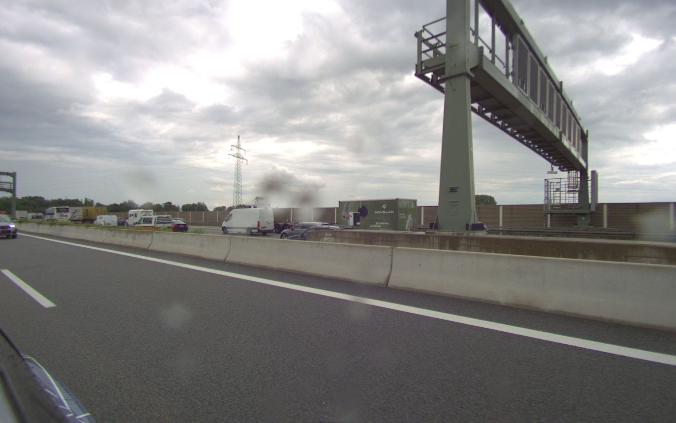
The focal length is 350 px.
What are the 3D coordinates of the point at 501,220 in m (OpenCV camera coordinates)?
(16.16, 0.95, 33.72)

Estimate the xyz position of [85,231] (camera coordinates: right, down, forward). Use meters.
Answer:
(-15.22, 1.26, 21.63)

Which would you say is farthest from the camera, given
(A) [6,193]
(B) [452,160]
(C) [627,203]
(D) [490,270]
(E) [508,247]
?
(A) [6,193]

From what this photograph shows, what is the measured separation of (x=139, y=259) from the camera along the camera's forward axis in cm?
1217

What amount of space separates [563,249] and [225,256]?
8984mm

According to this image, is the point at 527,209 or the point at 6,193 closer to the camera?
the point at 527,209

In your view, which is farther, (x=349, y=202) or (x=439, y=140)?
(x=349, y=202)

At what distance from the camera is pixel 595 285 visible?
5.01 metres

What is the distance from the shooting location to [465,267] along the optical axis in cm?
623

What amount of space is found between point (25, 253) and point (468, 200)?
1706cm

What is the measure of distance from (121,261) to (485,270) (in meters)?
11.2

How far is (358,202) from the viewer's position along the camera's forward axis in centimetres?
2077

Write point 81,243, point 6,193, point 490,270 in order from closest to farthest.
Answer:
point 490,270, point 81,243, point 6,193

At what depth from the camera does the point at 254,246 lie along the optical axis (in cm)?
1028

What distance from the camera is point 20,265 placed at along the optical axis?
11027 millimetres

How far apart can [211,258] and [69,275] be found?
372 cm

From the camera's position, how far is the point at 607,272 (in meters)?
4.90

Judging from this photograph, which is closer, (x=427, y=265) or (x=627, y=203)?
(x=427, y=265)

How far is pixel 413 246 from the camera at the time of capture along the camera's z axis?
8.61 m

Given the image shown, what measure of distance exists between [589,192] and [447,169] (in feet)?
83.5

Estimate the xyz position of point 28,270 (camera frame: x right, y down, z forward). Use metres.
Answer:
(-8.55, 1.64, 9.87)

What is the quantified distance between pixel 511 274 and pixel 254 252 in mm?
6918

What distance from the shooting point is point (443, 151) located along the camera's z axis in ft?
28.6
